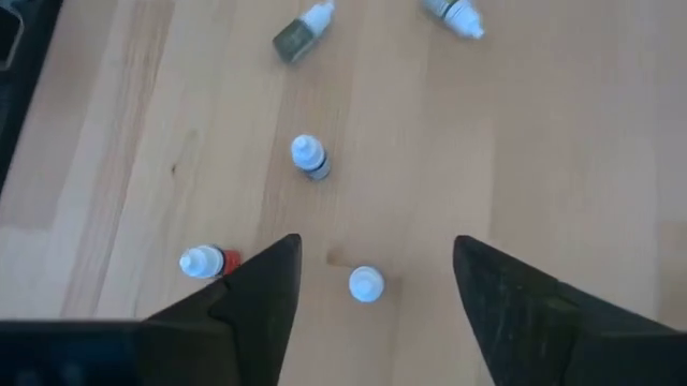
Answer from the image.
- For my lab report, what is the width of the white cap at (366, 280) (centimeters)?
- 1.8cm
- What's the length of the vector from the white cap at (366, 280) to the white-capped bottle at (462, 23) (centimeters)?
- 17.0cm
